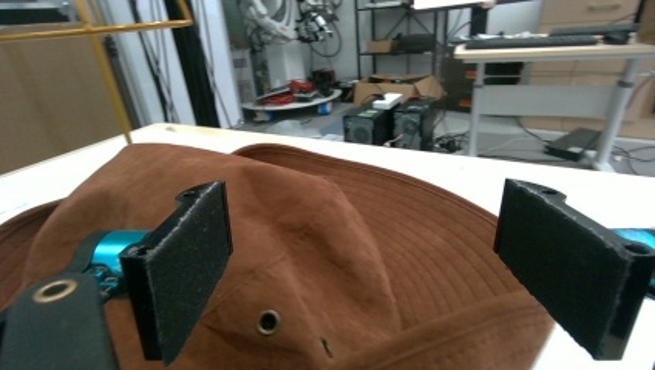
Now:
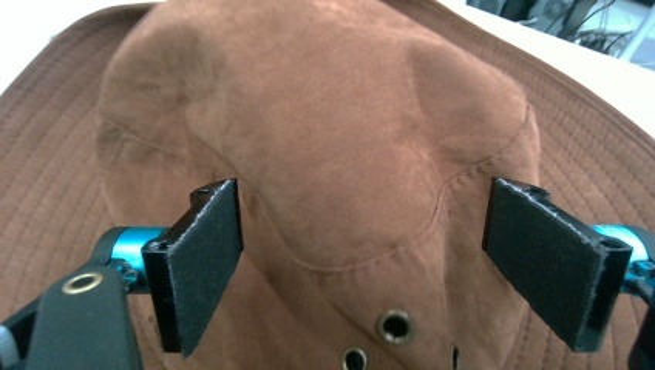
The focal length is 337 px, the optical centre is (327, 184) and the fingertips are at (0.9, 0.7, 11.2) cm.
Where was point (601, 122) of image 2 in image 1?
[426, 194]
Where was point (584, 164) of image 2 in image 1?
[426, 224]
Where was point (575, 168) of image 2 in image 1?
[422, 228]
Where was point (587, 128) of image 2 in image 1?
[420, 201]
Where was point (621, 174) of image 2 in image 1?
[448, 222]
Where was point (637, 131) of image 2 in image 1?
[446, 193]
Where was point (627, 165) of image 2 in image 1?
[449, 215]
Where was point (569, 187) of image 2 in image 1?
[421, 242]
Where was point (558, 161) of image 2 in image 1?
[410, 227]
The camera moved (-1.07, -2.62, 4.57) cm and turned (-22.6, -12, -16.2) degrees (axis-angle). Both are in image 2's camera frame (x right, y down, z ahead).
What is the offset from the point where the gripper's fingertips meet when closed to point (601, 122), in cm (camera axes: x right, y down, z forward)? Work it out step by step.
Same point in image 1: (426, 194)
Lens distortion: small
Without the rotation = (426, 194) rotated by (22.6, 12, 16.2) degrees = (529, 95)
Disparity in x = 529 - 601 = -72 px
Pixels from centre = 529 - 327 = 202 px
Depth = (focal length · move right - pixels from centre · move ahead) / disparity = (337 · (-1.07) - 202 · 4.57) / (-72) = (-360.59 - 923.14) / (-72) = -1283.73 / (-72) = 17.8 cm
Right of the camera = (x - centre x) · depth / focal length = (601 - 327) · 17.8 / 337 = 14.5 cm
Down from the camera = (y - centre y) · depth / focal length = (122 - 184) · 17.8 / 337 = -3.3 cm
Offset = (right, down, depth) - fingertips = (14.5, -3.3, 17.8) - (0.9, 0.7, 11.2) = (13.6, -4.0, 6.6) cm
If I closed now, would that point be between the fingertips? no
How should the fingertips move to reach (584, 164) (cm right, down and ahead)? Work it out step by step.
Same point in image 1: (426, 224)
Lens distortion: small
Without the rotation = (426, 224) rotated by (22.6, 12, 16.2) degrees = (514, 128)
Disparity in x = 514 - 584 = -70 px
Pixels from centre = 514 - 327 = 187 px
Depth = (focal length · move right - pixels from centre · move ahead) / disparity = (337 · (-1.07) - 187 · 4.57) / (-70) = (-360.59 - 854.59) / (-70) = -1215.18 / (-70) = 17.4 cm
Right of the camera = (x - centre x) · depth / focal length = (584 - 327) · 17.4 / 337 = 13.3 cm
Down from the camera = (y - centre y) · depth / focal length = (164 - 184) · 17.4 / 337 = -1.0 cm
Offset = (right, down, depth) - fingertips = (13.3, -1.0, 17.4) - (0.9, 0.7, 11.2) = (12.4, -1.7, 6.2) cm
If I closed now, would that point be between the fingertips? no
